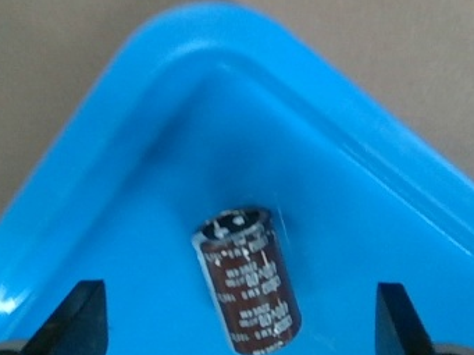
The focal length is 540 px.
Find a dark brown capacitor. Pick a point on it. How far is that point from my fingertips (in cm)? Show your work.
Where the fingertips would meet: pixel (240, 318), depth ≈ 16.4 cm
Dark brown capacitor: pixel (249, 283), depth ≈ 18.8 cm
Ahead = object depth - fingertip depth = 18.8 - 16.4 = 2.4 cm
Right of the fingertips ≈ 0.2 cm
Down from the fingertips ≈ -0.3 cm
Distance = sqrt(ahead^2 + right^2 + down^2) = sqrt(2.4^2 + 0.2^2 + (-0.3)^2) = 2.4 cm
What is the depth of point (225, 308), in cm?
19.1
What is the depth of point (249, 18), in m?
0.164
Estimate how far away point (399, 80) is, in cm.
20.0
